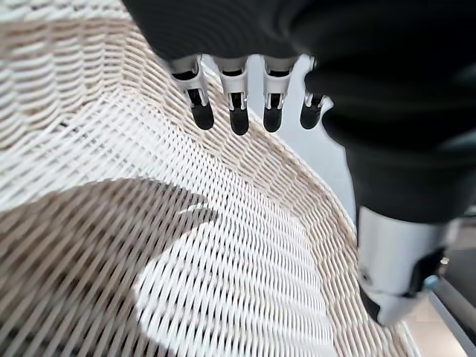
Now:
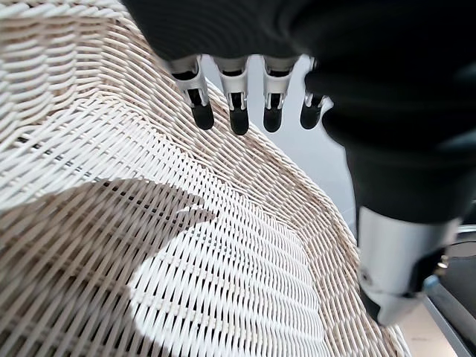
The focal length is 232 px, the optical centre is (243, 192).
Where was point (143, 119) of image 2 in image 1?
[158, 111]
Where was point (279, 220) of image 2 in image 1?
[282, 207]
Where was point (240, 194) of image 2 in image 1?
[246, 182]
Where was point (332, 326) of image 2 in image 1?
[332, 301]
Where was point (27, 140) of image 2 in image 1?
[65, 125]
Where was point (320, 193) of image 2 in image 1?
[320, 182]
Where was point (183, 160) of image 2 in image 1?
[194, 149]
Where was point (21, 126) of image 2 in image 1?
[60, 113]
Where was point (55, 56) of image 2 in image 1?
[87, 53]
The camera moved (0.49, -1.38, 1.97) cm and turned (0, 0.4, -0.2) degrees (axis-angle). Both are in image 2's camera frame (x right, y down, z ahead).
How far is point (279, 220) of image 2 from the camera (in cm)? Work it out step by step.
In image 1: (282, 207)
Lens distortion: small
With the camera's turn undone = (282, 207) rotated by (0, -0.4, 0.2) degrees = (280, 207)
Disparity in y = 207 - 220 = -13 px
Pixels from centre = 207 - 192 = 15 px
Depth = (focal length * move down - pixels from centre * move ahead) / disparity = (232 * (-1.38) - 15 * 1.97) / (-13) = (-320.16 - 29.55) / (-13) = -349.71 / (-13) = 26.9 cm
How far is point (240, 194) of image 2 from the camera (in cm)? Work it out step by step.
In image 1: (246, 182)
Lens distortion: small
With the camera's turn undone = (246, 182) rotated by (0, -0.4, 0.2) degrees = (244, 182)
Disparity in y = 182 - 194 = -12 px
Pixels from centre = 182 - 192 = -10 px
Depth = (focal length * move down - pixels from centre * move ahead) / disparity = (232 * (-1.38) - (-10) * 1.97) / (-12) = (-320.16 - (-19.7)) / (-12) = -300.46 / (-12) = 25.0 cm
